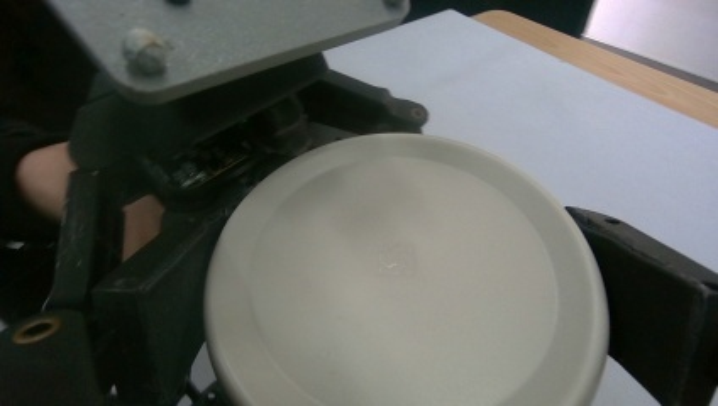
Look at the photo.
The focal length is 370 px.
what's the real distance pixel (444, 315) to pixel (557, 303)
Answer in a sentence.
My estimate is 0.021 meters.

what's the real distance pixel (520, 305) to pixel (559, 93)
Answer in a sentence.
My estimate is 0.379 meters.

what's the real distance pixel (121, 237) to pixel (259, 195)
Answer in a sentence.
My estimate is 0.050 meters.

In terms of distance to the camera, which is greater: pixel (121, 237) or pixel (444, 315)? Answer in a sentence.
Pixel (121, 237) is deeper.

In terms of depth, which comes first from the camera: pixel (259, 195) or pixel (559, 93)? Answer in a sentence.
Pixel (259, 195) is nearer the lens.

